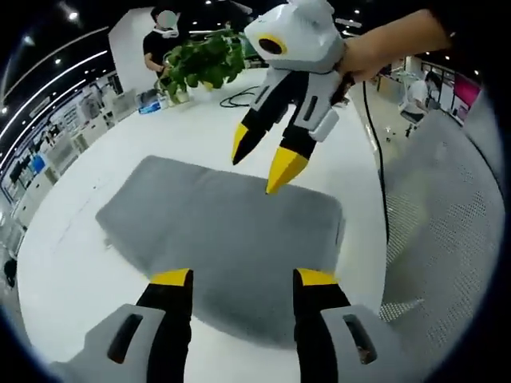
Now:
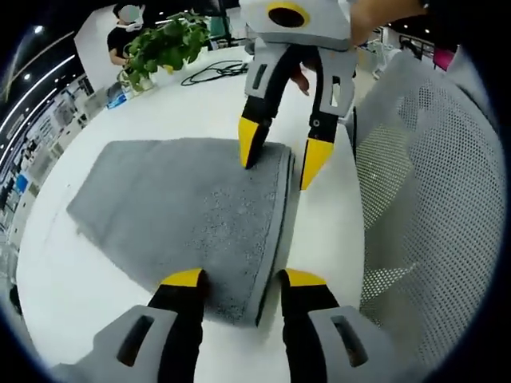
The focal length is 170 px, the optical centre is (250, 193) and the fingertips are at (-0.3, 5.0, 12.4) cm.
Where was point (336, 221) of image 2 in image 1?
[361, 254]
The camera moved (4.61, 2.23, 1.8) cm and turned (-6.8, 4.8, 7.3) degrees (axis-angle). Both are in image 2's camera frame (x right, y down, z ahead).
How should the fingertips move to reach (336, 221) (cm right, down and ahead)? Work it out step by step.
In image 1: (361, 254)
Lens distortion: too large to triangulate
Depth ≈ 14.3 cm
Right of the camera ≈ 8.1 cm
Down from the camera ≈ 2.6 cm
Offset = (right, down, depth) − fingertips = (8.1, 2.6, 14.3) − (-0.3, 5.0, 12.4) = (8.4, -2.4, 1.9) cm
Between the fingers? no
